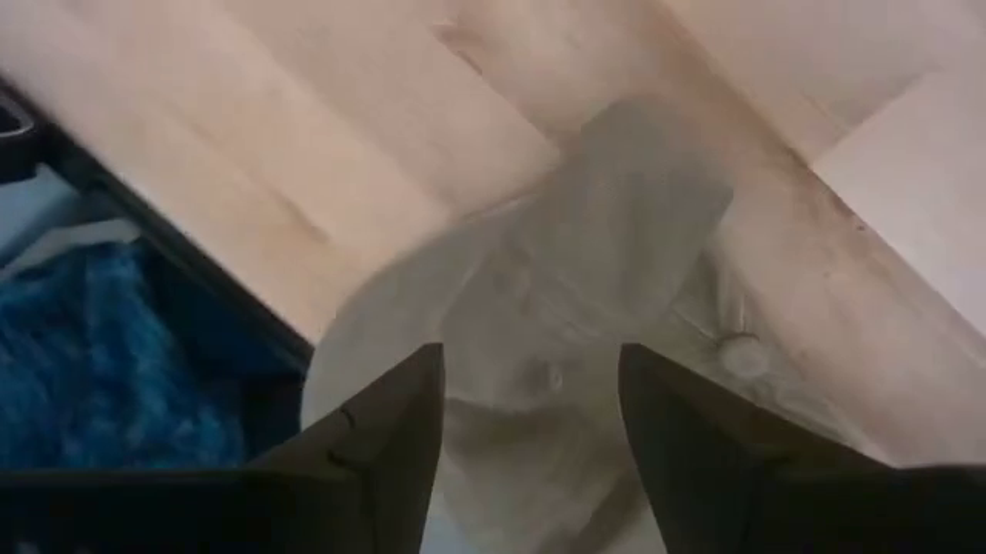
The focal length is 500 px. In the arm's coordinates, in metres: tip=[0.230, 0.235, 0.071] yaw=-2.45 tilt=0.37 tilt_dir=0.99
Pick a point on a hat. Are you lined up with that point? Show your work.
Hat: at (603, 231)
Going straight down, the gripper lands at: (593, 247)
Error right in the image ~ 0.003 m
Error up in the image ~ 0.005 m
Image right, in the arm's axes = (cos(yaw), sin(yaw)) = (cos(-2.45), sin(-2.45)) = (-0.770, -0.638)
Image up, in the arm's axes = (-sin(yaw), cos(yaw)) = (0.638, -0.770)
Move = error right * image right + error up * image up = 0.003 * (-0.770, -0.638) + 0.005 * (0.638, -0.770) = (0.001, -0.006) m
New position = tip + move = (0.230, 0.235) + (0.001, -0.006) = (0.231, 0.229) m
Length of the move = sqrt(0.001**2 + (-0.006)**2) = 0.006 m
Lined up (within 0.02 m)? 0.006 < 0.02, so yes
